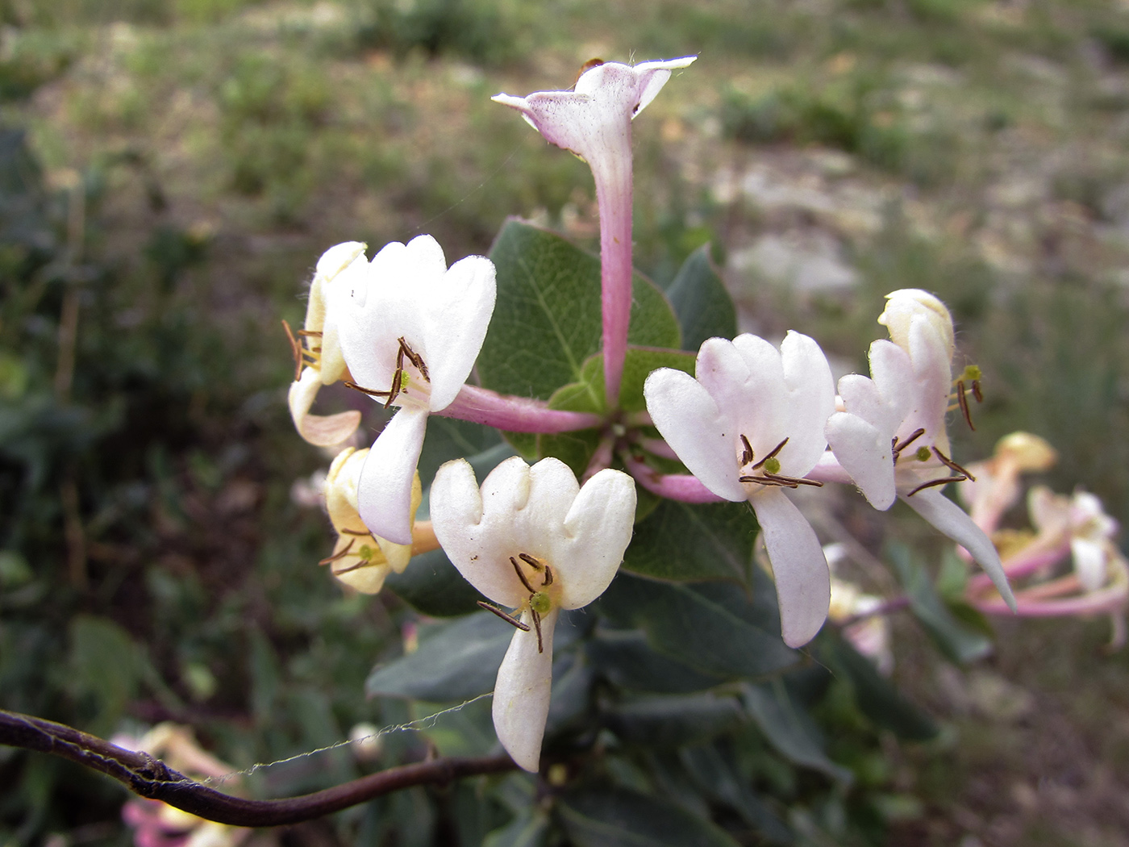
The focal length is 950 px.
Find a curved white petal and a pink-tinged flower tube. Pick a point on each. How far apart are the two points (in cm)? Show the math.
Curved white petal: pixel (525, 692), depth ≈ 7.6 cm
Pink-tinged flower tube: pixel (609, 161), depth ≈ 8.9 cm
Difference across the image ≈ 4.7 cm
Depth difference = 8.9 - 7.6 = 1.3 cm
Straight-line distance = √(difference across the image² + depth difference²) = √(4.7² + 1.3²) = 4.9 cm
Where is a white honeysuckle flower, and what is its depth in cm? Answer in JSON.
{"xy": [531, 567], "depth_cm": 7.8}
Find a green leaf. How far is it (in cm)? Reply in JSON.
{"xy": [460, 658], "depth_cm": 11.4}
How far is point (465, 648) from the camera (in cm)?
11.6
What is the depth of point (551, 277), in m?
0.102
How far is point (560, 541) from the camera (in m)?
0.074
